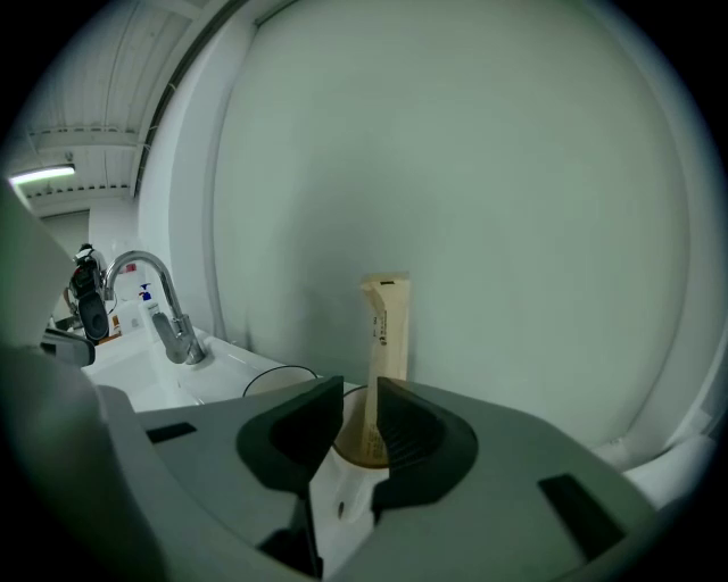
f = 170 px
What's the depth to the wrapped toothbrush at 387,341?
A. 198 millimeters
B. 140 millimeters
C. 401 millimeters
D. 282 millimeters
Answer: B.
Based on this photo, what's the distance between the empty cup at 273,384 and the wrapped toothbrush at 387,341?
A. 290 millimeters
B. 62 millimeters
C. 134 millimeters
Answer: C.
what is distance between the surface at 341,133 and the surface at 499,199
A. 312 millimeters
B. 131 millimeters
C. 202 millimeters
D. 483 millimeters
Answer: A.
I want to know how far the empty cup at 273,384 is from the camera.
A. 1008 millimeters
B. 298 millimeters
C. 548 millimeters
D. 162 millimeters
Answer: D.
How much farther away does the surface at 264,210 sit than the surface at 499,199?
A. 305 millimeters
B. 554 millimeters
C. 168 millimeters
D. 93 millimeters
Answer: C.
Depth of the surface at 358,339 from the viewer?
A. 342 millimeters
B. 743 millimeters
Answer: A.
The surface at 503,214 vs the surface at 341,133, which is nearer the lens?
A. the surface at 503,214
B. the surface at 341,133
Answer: A.
